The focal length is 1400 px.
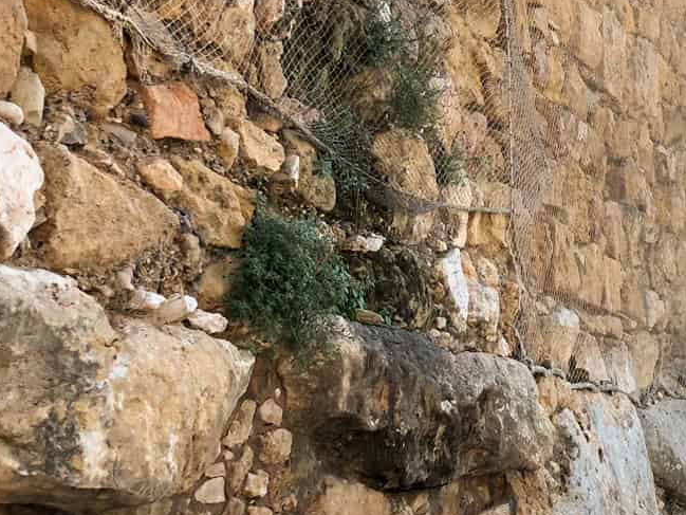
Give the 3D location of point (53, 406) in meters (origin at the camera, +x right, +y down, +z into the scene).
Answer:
(-0.46, 0.24, 2.37)

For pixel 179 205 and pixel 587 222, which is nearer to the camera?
pixel 179 205

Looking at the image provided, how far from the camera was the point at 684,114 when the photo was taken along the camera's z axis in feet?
21.0

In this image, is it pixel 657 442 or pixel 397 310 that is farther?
pixel 657 442

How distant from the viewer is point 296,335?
308cm

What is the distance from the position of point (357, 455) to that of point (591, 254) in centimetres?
214

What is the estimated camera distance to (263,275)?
305 cm

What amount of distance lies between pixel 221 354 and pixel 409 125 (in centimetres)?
123

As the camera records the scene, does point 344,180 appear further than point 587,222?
No

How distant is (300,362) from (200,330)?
29 cm

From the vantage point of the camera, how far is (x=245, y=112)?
3204mm

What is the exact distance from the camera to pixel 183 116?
2984 mm

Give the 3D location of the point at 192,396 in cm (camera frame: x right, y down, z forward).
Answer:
(-27, 26, 269)

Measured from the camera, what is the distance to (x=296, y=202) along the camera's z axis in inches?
132

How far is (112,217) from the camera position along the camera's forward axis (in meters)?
2.71

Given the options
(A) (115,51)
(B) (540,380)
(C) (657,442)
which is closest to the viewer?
(A) (115,51)

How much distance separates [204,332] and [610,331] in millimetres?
2727

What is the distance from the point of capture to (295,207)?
11.0 feet

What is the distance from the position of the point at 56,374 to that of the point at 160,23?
2.88 feet

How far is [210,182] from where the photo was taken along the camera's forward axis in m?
3.02

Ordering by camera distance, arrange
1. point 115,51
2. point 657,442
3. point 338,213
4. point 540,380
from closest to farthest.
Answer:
point 115,51, point 338,213, point 540,380, point 657,442

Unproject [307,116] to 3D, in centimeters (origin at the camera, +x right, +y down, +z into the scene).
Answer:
(-8, -34, 343)

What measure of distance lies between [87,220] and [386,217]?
4.03 ft
